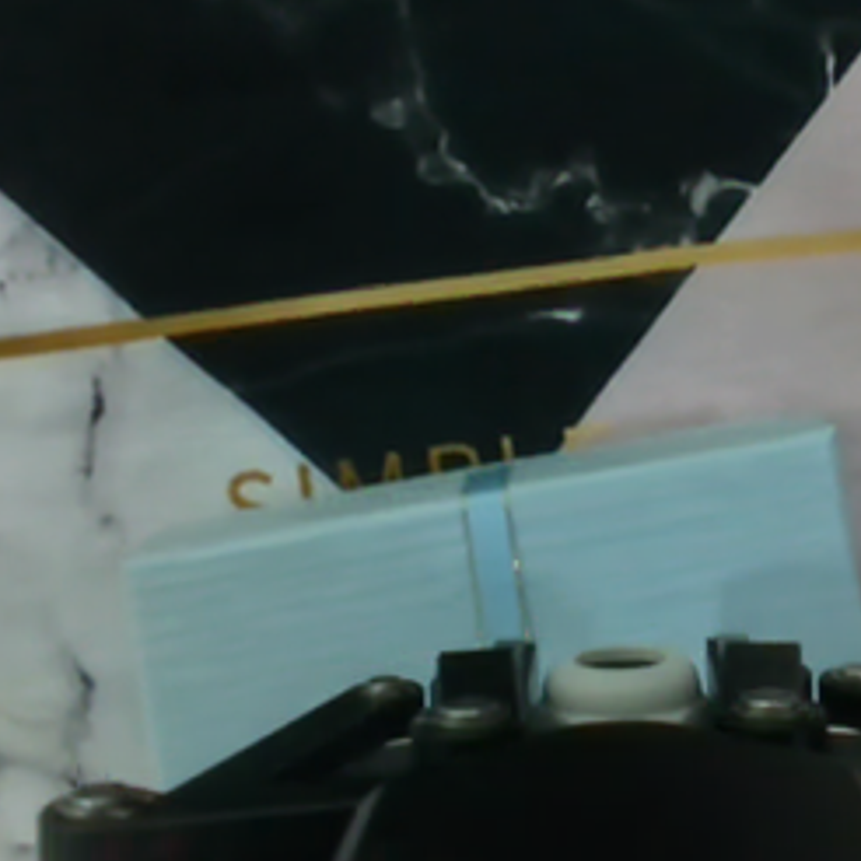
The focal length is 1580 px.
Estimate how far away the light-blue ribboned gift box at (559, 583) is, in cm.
33.7
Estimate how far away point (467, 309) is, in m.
0.402
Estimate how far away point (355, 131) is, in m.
0.400
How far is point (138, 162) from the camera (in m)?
0.397
